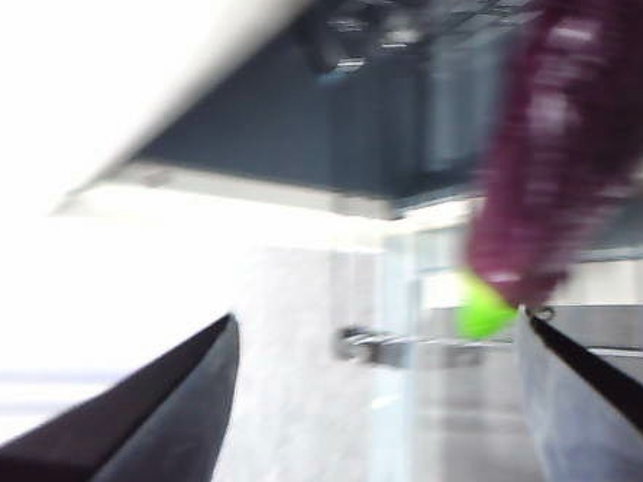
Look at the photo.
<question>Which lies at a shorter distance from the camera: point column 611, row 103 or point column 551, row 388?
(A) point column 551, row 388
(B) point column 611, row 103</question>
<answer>(A) point column 551, row 388</answer>
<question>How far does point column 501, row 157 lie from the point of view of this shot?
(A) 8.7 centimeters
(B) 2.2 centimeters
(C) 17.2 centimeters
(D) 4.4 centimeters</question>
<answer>(C) 17.2 centimeters</answer>
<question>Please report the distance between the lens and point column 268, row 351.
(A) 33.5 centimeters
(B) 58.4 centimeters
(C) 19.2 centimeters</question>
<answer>(B) 58.4 centimeters</answer>
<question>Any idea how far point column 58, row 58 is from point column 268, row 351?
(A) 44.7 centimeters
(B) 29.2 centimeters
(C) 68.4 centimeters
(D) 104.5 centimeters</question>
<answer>(A) 44.7 centimeters</answer>
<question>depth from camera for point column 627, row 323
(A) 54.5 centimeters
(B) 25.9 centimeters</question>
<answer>(B) 25.9 centimeters</answer>
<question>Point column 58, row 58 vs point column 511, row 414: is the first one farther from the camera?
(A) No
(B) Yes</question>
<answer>(A) No</answer>
